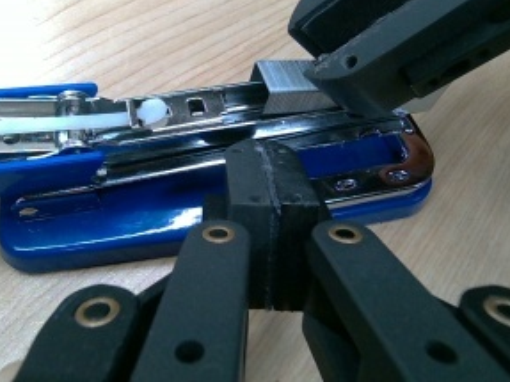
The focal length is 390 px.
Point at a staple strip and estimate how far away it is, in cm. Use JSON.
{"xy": [285, 80], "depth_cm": 10.1}
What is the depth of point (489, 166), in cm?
14.5
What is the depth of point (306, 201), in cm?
6.2
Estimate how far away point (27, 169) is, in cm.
8.7
